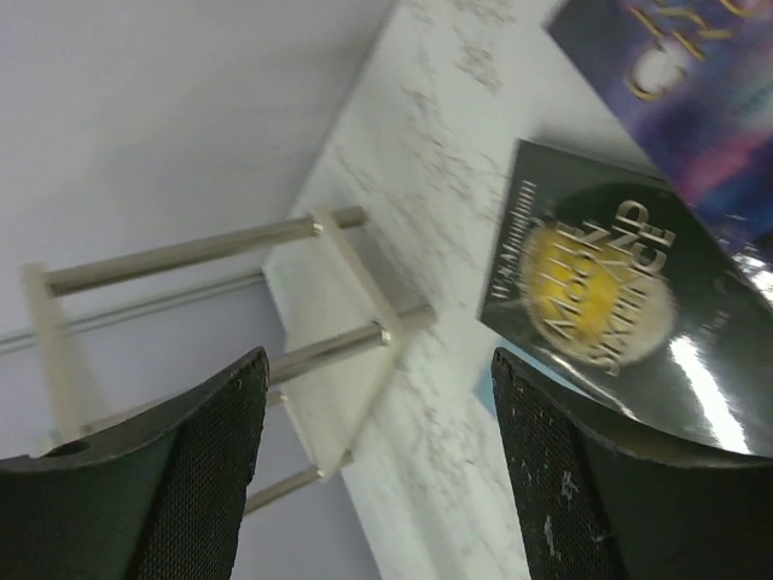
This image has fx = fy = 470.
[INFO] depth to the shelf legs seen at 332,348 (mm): 452
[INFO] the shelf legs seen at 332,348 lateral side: left
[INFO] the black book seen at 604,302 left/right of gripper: right
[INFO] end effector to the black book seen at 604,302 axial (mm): 105
